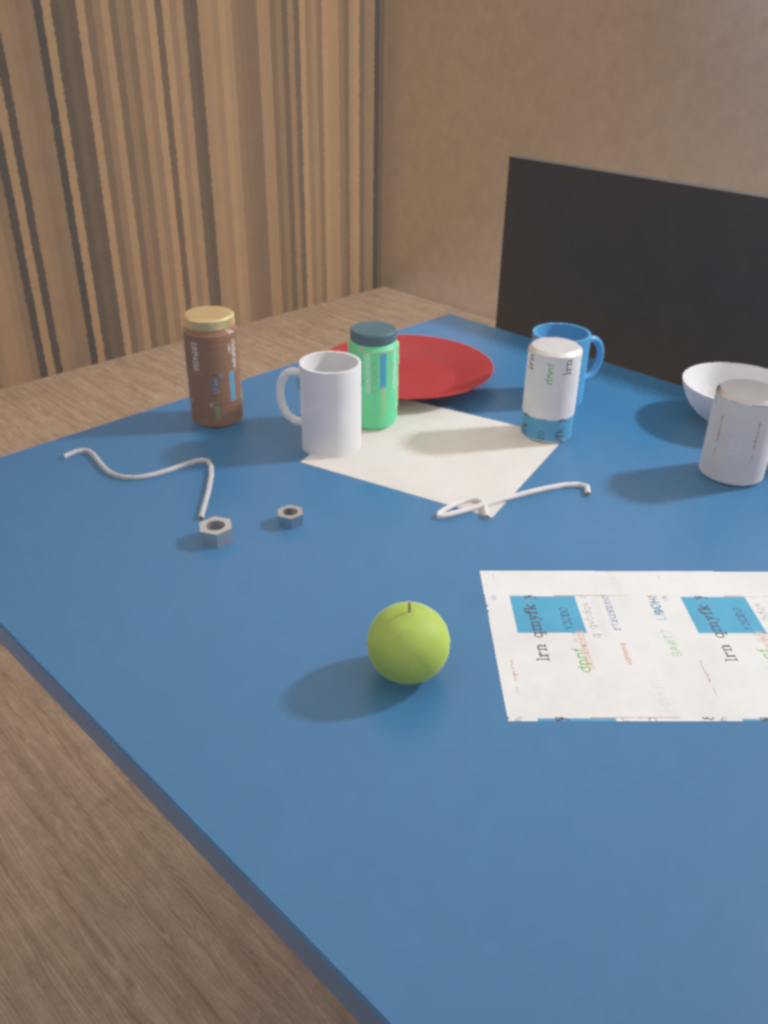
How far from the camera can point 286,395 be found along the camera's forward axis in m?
1.25

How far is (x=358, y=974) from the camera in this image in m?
0.52

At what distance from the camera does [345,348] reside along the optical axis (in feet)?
4.47

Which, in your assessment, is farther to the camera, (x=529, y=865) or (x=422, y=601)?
(x=422, y=601)

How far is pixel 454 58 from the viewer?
153.25 inches

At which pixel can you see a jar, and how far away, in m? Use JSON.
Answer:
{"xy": [213, 366], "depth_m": 1.104}

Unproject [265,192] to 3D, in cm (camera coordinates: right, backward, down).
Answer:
(-53.5, -396.3, -144.1)

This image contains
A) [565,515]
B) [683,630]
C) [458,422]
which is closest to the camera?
[683,630]

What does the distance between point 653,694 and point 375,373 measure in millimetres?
553

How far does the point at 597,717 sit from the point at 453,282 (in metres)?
3.88

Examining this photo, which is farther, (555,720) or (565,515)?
(565,515)

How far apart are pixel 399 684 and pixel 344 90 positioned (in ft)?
12.89

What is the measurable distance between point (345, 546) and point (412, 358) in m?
0.54

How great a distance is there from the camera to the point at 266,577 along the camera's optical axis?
0.86 metres

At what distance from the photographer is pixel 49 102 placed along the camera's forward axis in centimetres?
317.1

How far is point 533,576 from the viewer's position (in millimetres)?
873

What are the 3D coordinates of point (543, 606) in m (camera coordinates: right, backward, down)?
(0.151, -0.830, 0.089)

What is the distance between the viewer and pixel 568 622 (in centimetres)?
81.0
